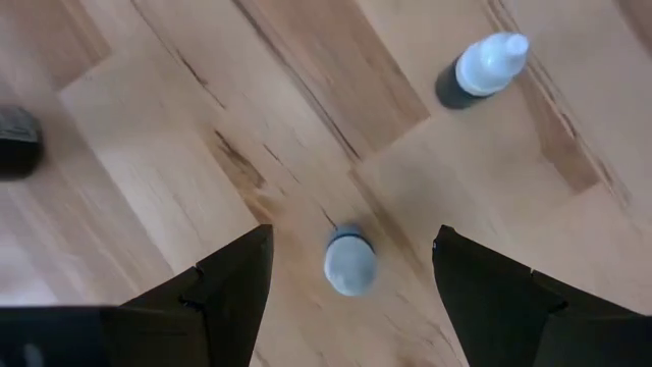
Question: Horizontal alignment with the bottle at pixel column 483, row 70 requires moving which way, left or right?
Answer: right

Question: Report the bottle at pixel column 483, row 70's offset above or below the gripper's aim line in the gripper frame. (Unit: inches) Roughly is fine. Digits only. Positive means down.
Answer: -2

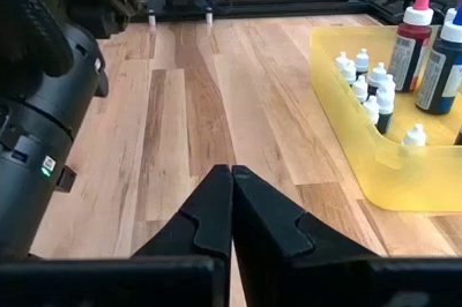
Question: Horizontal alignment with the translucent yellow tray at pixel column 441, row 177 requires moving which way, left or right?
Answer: right

